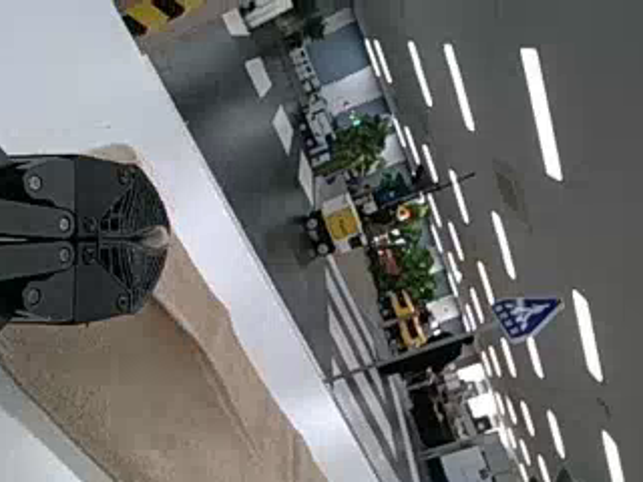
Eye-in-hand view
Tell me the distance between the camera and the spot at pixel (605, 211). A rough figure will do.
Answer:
12 feet
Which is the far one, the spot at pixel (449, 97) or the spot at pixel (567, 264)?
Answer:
the spot at pixel (449, 97)
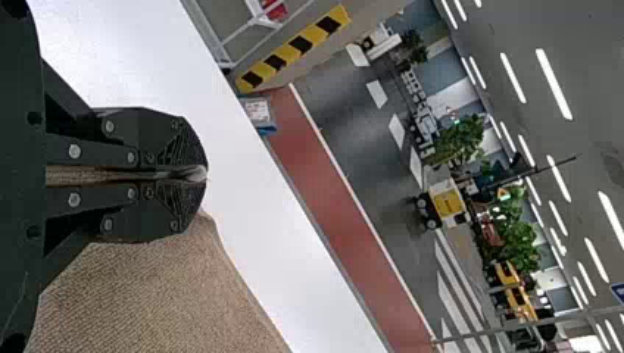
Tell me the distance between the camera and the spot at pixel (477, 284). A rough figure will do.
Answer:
23 feet
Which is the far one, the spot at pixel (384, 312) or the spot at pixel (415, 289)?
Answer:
the spot at pixel (415, 289)
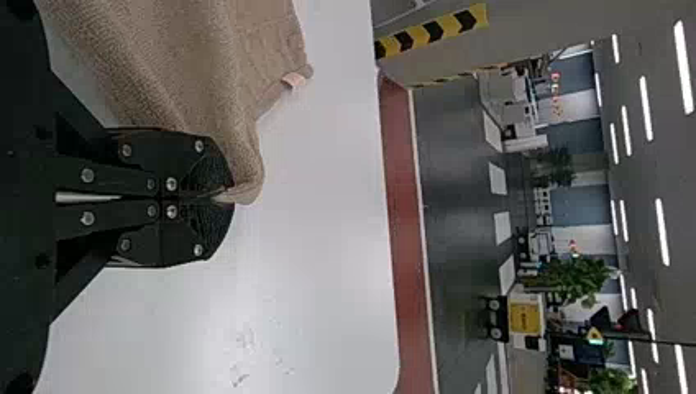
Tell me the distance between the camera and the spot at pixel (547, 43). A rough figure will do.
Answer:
8 feet
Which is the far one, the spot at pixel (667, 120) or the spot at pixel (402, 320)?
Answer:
the spot at pixel (667, 120)
